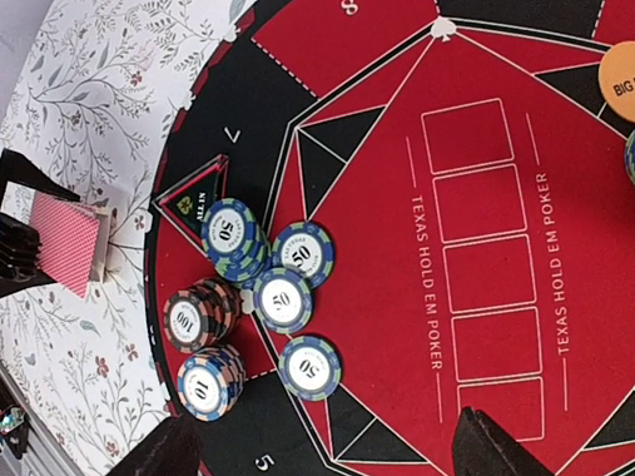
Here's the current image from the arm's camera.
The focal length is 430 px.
z offset point (212, 345) from point (460, 199) (cm): 4.7
measured depth of point (372, 29) (cm): 24.0
nearest to cam (point (217, 120)|point (497, 56)): point (497, 56)
point (188, 317) depth estimate (cm): 25.4
point (231, 461) distance from viewpoint (cm): 26.5
point (188, 317) to point (212, 345) dist (cm): 2.4
